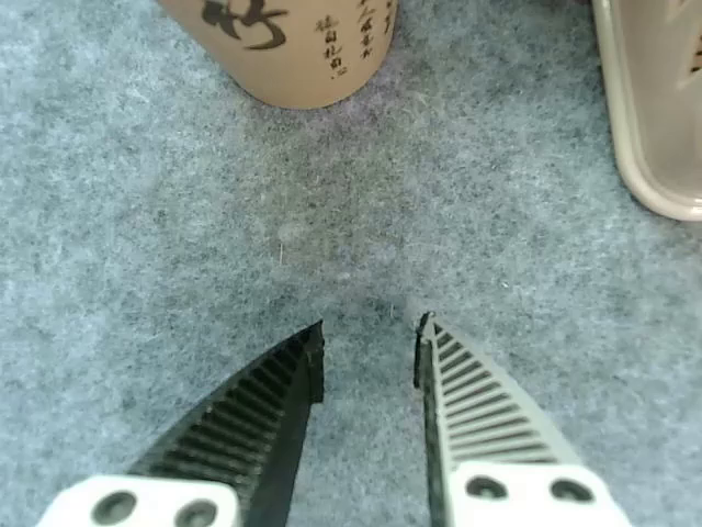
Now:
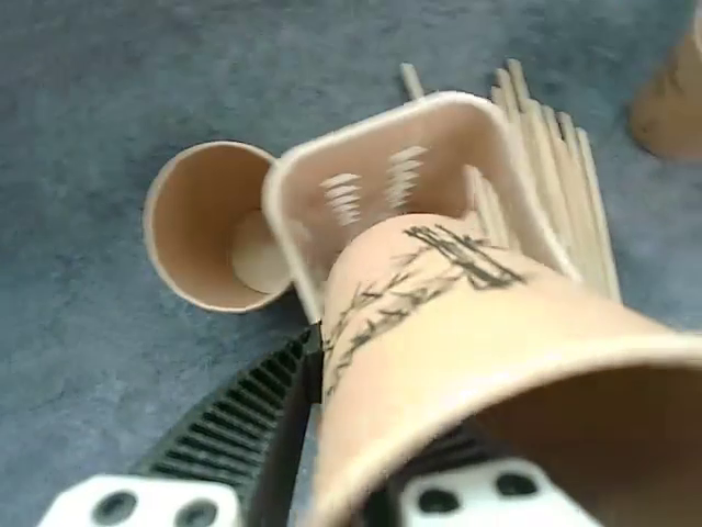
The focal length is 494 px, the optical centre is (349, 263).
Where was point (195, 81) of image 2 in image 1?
out of view
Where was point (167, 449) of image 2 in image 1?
on the gripper
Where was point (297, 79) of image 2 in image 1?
out of view
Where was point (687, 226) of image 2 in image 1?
out of view
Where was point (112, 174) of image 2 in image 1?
out of view
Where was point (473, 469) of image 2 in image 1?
on the gripper
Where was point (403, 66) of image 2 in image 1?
out of view
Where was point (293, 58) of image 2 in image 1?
out of view
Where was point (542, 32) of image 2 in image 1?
out of view
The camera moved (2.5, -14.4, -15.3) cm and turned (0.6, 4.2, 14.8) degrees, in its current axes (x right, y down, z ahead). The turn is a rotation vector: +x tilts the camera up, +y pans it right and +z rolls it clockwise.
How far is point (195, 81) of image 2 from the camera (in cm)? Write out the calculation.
In image 1: out of view, so can't triangulate
Depth ≈ 31.2 cm
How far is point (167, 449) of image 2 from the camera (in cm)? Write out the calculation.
In image 1: it moves with the camera, so can't triangulate
Depth ≈ 8.7 cm
